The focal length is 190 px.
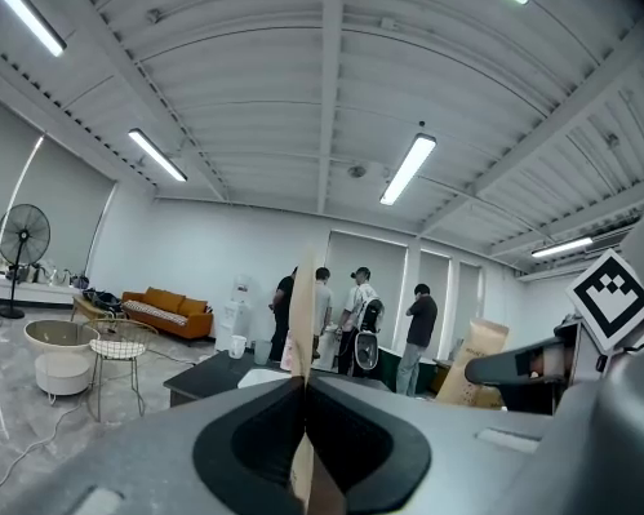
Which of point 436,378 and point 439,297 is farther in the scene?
point 439,297

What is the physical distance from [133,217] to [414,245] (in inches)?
235.04

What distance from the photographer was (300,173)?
2908 millimetres

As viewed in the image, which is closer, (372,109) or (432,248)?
(372,109)

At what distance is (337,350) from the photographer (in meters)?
2.690

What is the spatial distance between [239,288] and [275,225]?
141.3 cm

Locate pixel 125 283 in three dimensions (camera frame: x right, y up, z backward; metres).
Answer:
(-4.219, -0.423, -3.007)

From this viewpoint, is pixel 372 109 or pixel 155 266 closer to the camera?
pixel 372 109

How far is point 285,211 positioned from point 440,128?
9.441 ft

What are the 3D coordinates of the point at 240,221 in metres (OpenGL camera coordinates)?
(-1.596, 0.747, -3.677)

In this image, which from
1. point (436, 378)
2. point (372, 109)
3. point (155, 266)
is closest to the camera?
point (372, 109)

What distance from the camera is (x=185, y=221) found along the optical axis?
3.599 metres

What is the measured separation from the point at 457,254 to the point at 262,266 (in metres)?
4.043

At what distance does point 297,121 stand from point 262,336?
319.1 cm

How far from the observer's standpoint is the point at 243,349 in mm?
783

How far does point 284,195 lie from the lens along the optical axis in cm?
362.1

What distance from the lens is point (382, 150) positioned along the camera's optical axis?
7.160 ft

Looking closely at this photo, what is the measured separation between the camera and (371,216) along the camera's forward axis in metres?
3.647

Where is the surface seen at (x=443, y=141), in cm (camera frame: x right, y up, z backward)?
(129.8, 126.3, -181.4)

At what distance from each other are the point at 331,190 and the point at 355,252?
1261 mm

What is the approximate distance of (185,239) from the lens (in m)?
3.490

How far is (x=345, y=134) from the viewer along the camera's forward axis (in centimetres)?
206.2

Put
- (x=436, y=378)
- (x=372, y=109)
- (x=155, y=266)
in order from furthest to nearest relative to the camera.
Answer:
1. (x=155, y=266)
2. (x=436, y=378)
3. (x=372, y=109)
